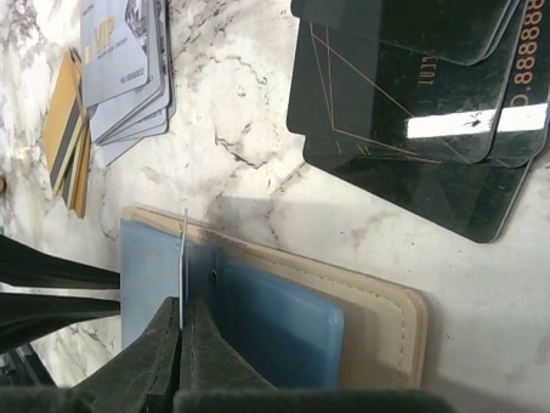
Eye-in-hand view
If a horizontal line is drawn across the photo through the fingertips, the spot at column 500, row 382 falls below it.
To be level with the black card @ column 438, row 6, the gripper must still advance 0.7 centimetres.
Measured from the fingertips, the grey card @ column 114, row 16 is 14.3 centimetres away.
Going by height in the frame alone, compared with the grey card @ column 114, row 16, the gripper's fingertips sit lower.
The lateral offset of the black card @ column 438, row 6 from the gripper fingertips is 4.8 centimetres right.
